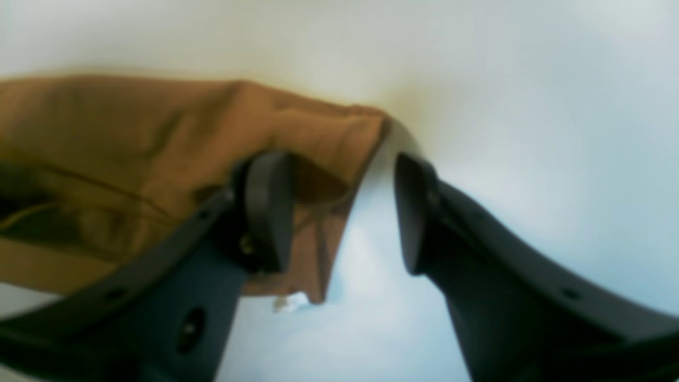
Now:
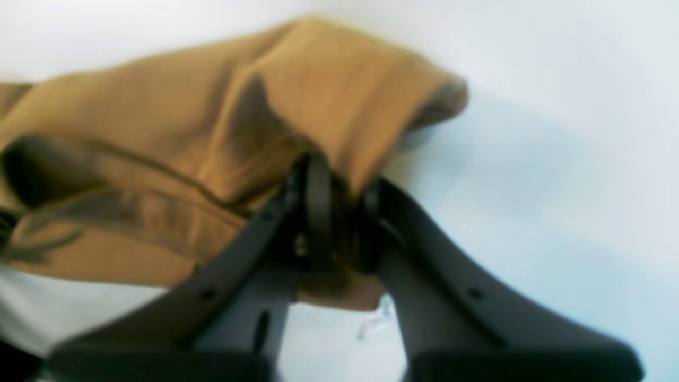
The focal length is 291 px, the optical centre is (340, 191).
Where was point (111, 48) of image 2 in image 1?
[56, 19]
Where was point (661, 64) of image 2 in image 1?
[547, 168]
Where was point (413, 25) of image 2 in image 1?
[381, 91]
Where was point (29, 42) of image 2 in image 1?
out of view
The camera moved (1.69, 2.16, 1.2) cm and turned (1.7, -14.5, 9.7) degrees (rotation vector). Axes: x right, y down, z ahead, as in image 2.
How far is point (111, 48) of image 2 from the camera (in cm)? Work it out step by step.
In image 1: (56, 19)
Lens distortion: too large to triangulate
Depth by eye ≈ 16.0 cm
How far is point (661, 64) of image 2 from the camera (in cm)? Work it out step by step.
In image 1: (547, 168)
Lens distortion: too large to triangulate
Depth by eye ≈ 12.0 cm
